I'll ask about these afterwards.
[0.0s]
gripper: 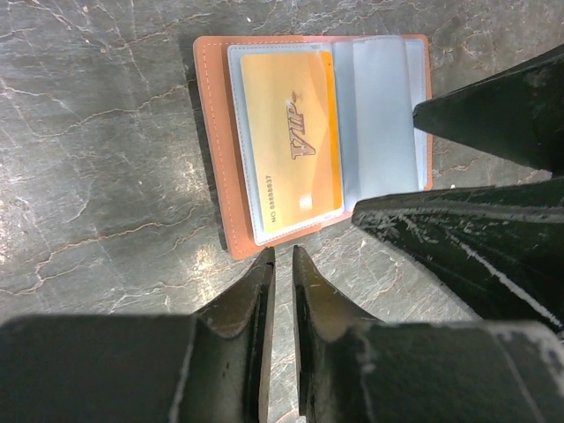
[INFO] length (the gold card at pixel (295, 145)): 8.6 cm.
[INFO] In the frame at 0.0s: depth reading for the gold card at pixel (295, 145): 17.7 cm.
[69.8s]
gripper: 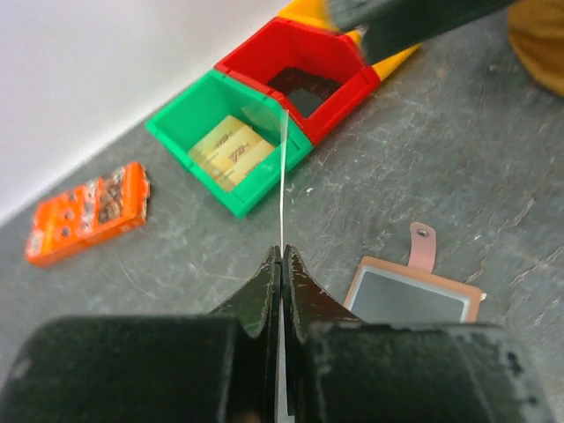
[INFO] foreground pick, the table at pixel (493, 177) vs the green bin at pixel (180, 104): The table.
